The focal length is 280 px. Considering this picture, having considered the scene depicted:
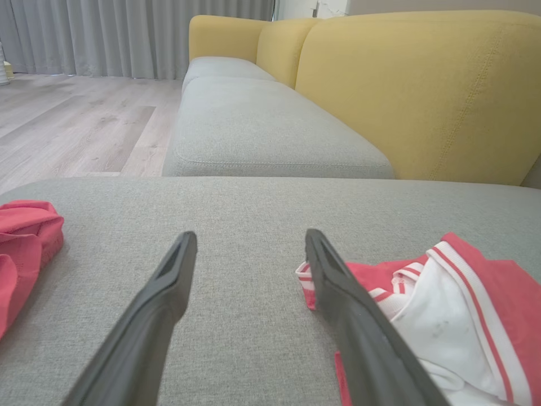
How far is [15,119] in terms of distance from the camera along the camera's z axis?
1634mm

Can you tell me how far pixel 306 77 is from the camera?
1419 mm

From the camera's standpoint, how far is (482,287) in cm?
19.1

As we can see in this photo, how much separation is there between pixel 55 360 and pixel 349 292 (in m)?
0.21

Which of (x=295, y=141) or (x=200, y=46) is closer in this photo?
(x=295, y=141)

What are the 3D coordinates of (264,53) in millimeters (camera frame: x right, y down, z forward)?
(-56, -1234, 2310)

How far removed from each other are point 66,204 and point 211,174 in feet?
0.98

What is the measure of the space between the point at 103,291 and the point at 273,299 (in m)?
0.15

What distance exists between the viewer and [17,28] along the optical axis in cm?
277.8

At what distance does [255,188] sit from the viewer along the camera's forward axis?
418mm

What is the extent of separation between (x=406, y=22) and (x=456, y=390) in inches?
35.88

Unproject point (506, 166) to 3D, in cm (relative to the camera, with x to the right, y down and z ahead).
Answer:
(56.4, -8.8, 68.5)

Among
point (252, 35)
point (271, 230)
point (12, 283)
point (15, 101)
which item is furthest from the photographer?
point (252, 35)

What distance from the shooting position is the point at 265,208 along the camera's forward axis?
35.9 cm

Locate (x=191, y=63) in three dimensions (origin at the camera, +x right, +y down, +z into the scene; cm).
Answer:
(-63.4, -112.5, 220.7)

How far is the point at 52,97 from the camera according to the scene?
2.15 meters

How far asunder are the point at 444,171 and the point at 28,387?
793 millimetres

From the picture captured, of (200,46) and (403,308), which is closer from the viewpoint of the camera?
(403,308)

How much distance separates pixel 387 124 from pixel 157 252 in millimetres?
753

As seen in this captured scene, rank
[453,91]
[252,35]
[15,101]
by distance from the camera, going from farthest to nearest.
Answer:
1. [252,35]
2. [15,101]
3. [453,91]

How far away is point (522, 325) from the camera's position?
18.6 centimetres

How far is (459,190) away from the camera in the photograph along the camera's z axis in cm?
49.9
